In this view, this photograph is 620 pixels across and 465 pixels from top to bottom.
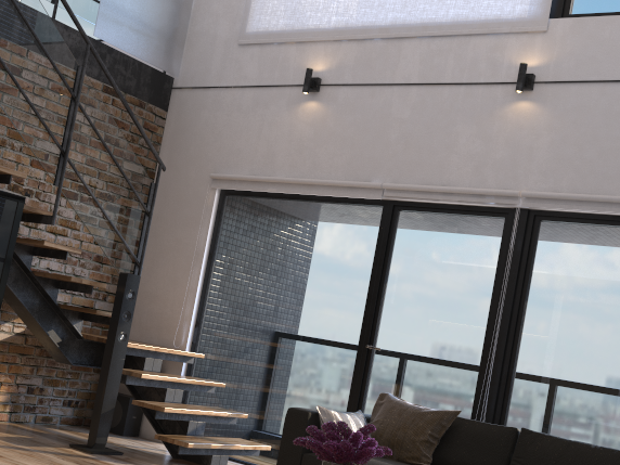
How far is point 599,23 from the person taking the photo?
19.9ft

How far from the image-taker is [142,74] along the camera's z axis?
7.91 meters

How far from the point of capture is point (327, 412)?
17.4 feet

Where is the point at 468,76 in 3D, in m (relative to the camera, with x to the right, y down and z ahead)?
(1.08, -1.05, 6.55)

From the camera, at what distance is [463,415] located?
6.13 meters

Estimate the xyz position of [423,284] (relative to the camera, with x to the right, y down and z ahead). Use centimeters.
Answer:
(77, 35, 651)

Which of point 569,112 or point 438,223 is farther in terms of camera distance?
point 438,223

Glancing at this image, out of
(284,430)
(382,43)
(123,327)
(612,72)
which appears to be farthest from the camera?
(382,43)

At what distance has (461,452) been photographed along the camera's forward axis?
5.43m

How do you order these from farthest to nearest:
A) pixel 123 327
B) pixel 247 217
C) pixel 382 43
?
1. pixel 247 217
2. pixel 382 43
3. pixel 123 327

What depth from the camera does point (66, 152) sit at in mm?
6090

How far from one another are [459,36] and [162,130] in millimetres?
2728

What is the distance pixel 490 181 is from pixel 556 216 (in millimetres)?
512

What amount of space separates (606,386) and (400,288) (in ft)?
5.23

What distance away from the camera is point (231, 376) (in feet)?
23.9

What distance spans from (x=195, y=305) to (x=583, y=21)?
355cm

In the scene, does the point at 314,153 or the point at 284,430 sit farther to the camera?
the point at 314,153

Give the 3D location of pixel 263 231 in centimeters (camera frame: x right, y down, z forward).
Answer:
(-35, -1, 739)

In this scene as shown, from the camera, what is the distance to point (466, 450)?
17.8 feet

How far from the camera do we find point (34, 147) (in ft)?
19.5

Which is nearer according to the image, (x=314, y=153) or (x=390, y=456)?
(x=390, y=456)

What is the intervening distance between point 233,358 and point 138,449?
0.99 m

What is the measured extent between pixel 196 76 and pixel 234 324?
2125 millimetres
